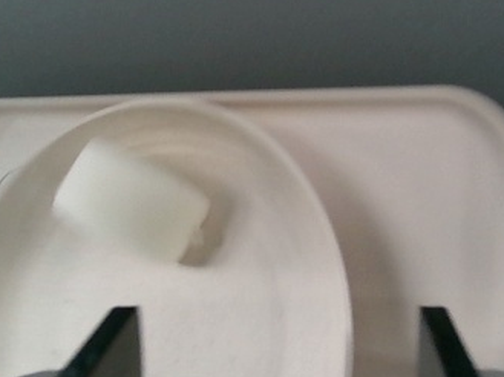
Compared to 7 centimetres, is the bun seen at (132, 204) wider?
a) No
b) Yes

a

Which of the two, the tray seen at (426, 172) or the bun seen at (132, 204), is further from the camera?
a) the tray
b) the bun

b

Can u tell how long the bun seen at (132, 204) is
a) 10.2 centimetres
b) 7.2 centimetres

b

depth from camera for the plate seen at (43, 293)
a) 16.2 centimetres
b) 8.8 centimetres
c) 29.9 centimetres
d) 55.3 centimetres

c

